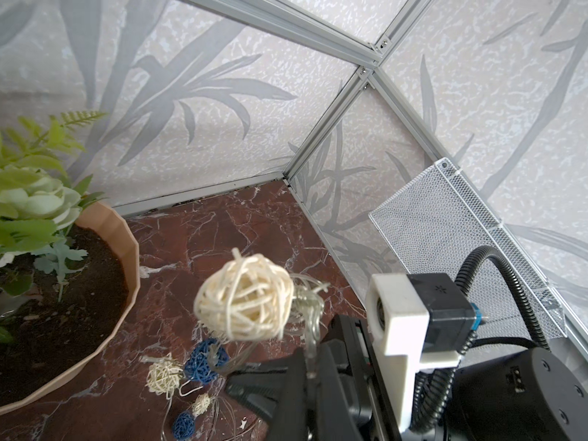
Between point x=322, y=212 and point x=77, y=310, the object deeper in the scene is point x=322, y=212.
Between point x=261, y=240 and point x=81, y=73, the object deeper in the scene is point x=261, y=240.
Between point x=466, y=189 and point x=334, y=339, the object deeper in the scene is point x=466, y=189.
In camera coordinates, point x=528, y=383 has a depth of 13.6cm.
